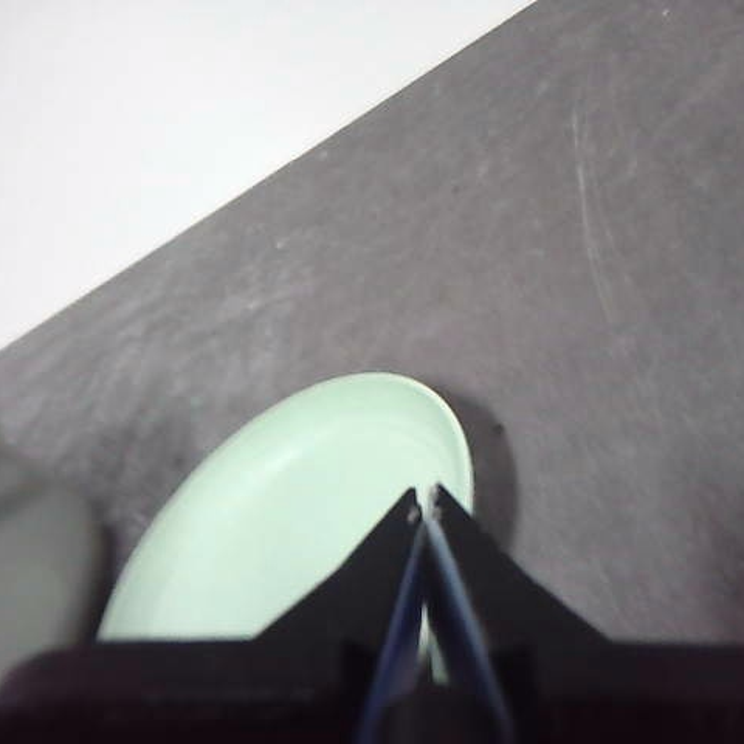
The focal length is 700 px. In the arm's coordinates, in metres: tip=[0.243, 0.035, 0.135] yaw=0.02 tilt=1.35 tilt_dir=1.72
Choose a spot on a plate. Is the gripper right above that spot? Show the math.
Plate: at (290, 512)
Spot straight below the gripper: below the image
Offset right in the image ≈ -0.139 m
Offset up in the image ≈ 0.148 m
Image right, in the arm's axes = (cos(yaw), sin(yaw)) = (cos(0.02), sin(0.02)) = (1.000, 0.020)
Image up, in the arm's axes = (-sin(yaw), cos(yaw)) = (-0.020, 1.000)
Move = offset right × image right + offset up × image up = -0.139 × (1.000, 0.020) + 0.148 × (-0.020, 1.000) = (-0.142, 0.145) m
Target = tip + move = (0.243, 0.035) + (-0.142, 0.145) = (0.101, 0.180) m
Distance to move = √((-0.142)² + 0.145²) = 0.203 m
Lined up (within 0.02 m)? 0.203 ≥ 0.02, so no
